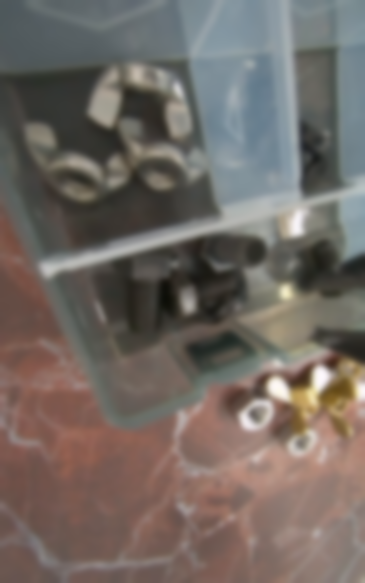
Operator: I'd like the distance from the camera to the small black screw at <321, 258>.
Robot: 5.8 inches
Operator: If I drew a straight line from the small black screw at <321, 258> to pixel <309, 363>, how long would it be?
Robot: 3.1 inches
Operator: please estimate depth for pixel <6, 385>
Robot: 4.8 inches
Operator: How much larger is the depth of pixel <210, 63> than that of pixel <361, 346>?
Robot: 1.8 inches
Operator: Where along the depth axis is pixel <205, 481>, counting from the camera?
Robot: 6.9 inches
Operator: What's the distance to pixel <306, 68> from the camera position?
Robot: 5.1 inches
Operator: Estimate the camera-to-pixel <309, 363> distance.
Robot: 7.0 inches
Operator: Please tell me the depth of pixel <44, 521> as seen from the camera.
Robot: 5.7 inches
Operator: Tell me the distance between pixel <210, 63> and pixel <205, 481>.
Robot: 9.8 inches
